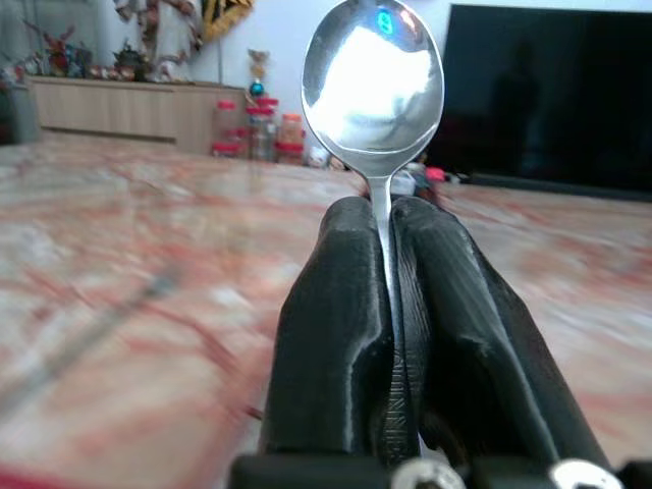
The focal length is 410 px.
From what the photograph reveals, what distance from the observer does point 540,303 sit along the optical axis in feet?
1.259

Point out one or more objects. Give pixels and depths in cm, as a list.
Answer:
- spoon (374, 76): 11.4 cm

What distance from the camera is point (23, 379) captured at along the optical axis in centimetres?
24.4

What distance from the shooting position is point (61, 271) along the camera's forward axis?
0.380 m

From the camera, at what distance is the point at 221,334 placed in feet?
0.997

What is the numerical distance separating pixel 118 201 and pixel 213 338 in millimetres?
392

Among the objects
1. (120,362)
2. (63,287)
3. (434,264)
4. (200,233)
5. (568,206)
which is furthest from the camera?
(568,206)

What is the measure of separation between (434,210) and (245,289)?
0.304m

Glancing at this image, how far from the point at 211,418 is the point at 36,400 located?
0.098 m

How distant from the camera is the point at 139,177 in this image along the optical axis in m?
0.749

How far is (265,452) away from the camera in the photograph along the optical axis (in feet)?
0.201

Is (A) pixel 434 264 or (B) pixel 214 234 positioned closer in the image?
(A) pixel 434 264

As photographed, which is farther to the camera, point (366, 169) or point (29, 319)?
point (29, 319)

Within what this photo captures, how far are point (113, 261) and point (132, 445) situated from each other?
9.63 inches

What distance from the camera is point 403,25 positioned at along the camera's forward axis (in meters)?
0.111

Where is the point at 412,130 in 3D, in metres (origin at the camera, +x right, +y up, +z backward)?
(0.024, 0.030, -0.114)

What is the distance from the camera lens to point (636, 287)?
17.23 inches

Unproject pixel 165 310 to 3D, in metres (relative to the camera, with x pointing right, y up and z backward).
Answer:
(-0.129, -0.056, -0.330)
